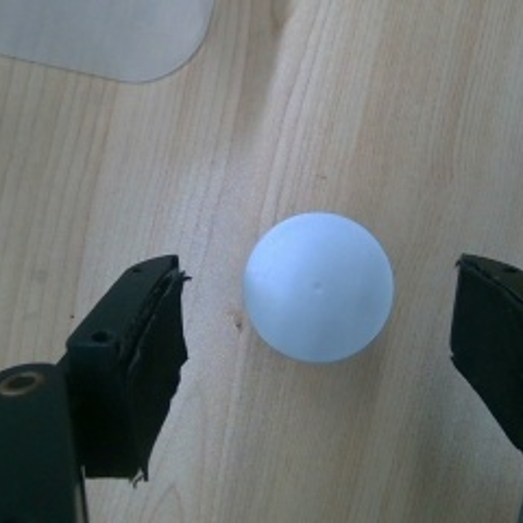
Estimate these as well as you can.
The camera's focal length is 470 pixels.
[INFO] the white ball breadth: 4 centimetres
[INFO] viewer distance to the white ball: 13 centimetres
